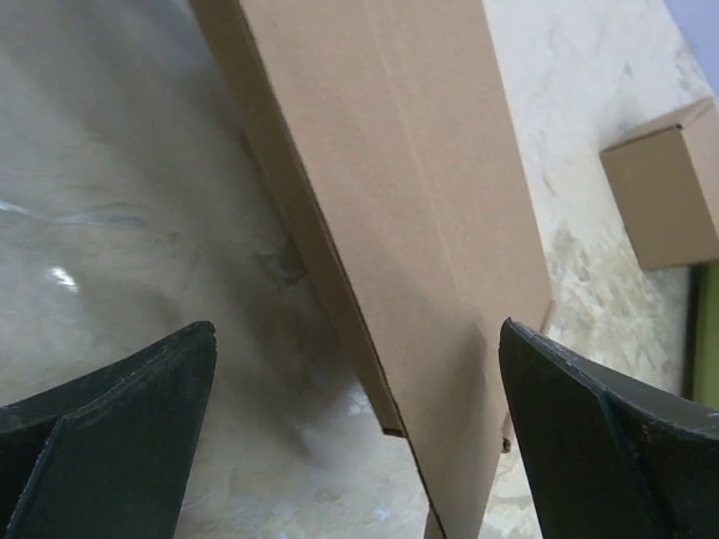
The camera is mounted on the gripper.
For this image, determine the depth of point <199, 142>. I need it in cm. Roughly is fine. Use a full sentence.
The camera sees point <199, 142> at a depth of 19 cm.

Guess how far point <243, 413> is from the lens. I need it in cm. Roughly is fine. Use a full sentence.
Measured from the camera, point <243, 413> is 19 cm away.

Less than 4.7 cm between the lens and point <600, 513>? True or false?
False.

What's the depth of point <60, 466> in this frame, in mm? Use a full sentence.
The camera sees point <60, 466> at a depth of 72 mm.

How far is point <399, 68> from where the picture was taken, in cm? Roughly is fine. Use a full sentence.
From the lens, point <399, 68> is about 13 cm away.

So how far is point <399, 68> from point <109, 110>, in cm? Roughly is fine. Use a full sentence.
Point <399, 68> and point <109, 110> are 11 cm apart.

